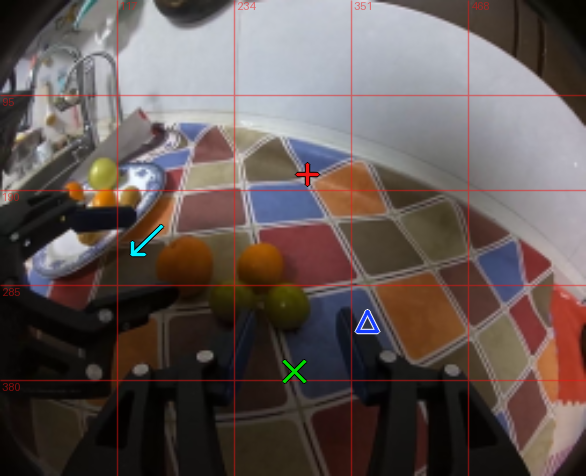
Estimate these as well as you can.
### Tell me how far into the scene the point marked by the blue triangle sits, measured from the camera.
Roughly 148 mm

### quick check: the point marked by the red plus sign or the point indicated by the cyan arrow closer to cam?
The point indicated by the cyan arrow

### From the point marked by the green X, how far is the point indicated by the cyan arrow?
Roughly 170 mm

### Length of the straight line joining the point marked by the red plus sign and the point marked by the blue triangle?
Roughly 189 mm

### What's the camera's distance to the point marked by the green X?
Roughly 121 mm

